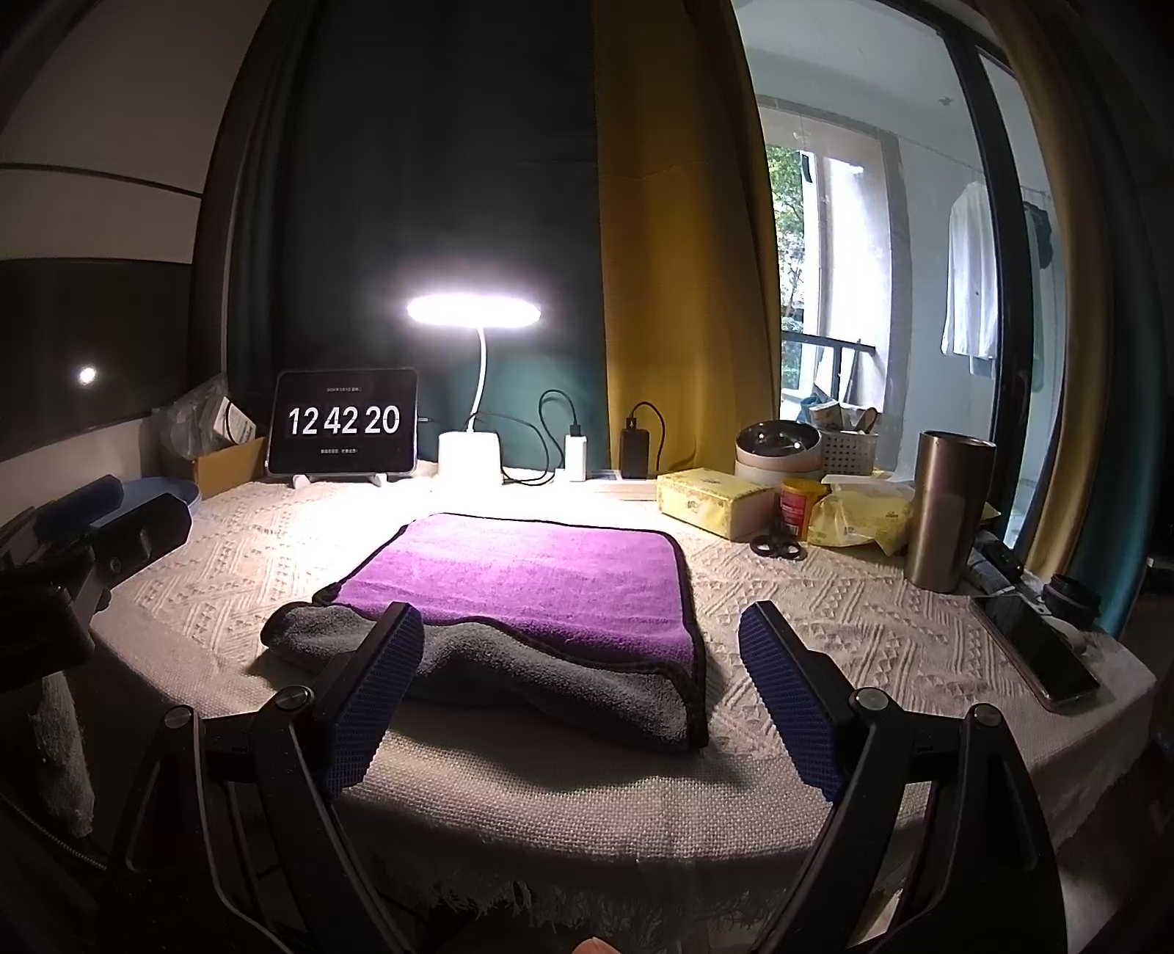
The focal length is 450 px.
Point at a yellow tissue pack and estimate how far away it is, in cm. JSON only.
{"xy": [735, 508], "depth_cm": 48.7}
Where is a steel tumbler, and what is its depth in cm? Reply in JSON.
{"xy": [955, 465], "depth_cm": 31.4}
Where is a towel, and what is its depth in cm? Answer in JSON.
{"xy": [577, 624], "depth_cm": 29.4}
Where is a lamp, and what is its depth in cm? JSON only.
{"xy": [467, 455], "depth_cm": 65.6}
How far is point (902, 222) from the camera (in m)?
1.665
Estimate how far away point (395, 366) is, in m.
0.700
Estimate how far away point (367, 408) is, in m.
0.664
